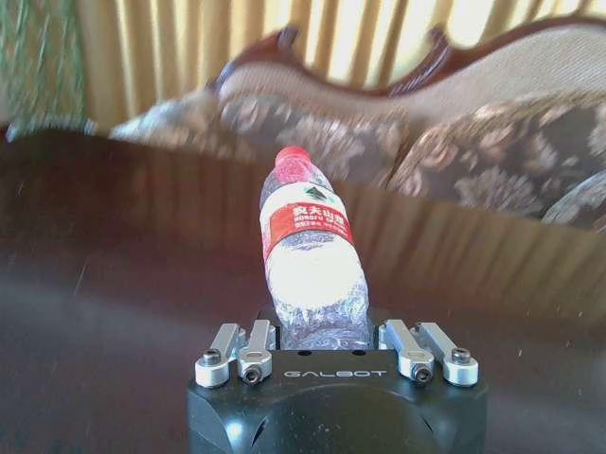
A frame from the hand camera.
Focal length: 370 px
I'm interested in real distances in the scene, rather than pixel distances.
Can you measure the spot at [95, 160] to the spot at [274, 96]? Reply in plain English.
Roughly 3.4 feet.
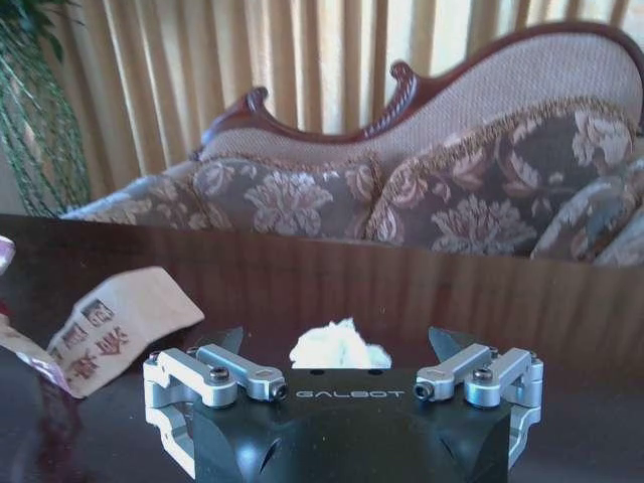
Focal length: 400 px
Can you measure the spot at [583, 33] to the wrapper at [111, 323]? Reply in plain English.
Roughly 5.1 feet.
